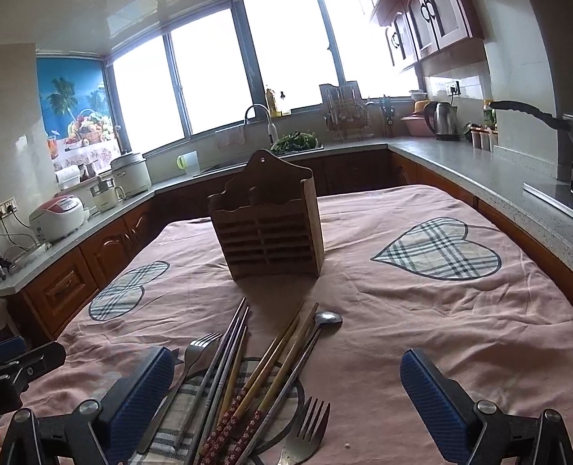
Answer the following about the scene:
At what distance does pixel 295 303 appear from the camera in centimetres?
33.8

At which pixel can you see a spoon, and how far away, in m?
(327,318), 0.289 m

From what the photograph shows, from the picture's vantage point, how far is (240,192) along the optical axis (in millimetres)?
429

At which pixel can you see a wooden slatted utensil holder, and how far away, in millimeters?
(269, 226), 374 millimeters

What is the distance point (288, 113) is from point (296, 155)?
625 millimetres

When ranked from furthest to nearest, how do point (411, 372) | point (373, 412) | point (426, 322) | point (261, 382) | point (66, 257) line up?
point (66, 257) → point (426, 322) → point (261, 382) → point (373, 412) → point (411, 372)

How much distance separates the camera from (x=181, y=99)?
6.788 feet

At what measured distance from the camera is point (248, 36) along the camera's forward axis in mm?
1820

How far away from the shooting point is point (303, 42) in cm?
181.8

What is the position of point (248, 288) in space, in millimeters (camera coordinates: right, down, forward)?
(-55, 81, 393)

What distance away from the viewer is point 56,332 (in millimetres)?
767

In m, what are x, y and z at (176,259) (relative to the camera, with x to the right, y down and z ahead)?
(-0.232, 0.053, 0.551)

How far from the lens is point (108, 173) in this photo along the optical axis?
1623 mm

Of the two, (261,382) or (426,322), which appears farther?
(426,322)

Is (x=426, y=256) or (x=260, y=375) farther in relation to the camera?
(x=426, y=256)

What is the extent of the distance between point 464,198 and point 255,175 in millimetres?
510

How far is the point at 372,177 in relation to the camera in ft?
4.660

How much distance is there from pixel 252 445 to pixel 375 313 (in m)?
0.188

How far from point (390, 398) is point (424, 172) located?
862 mm
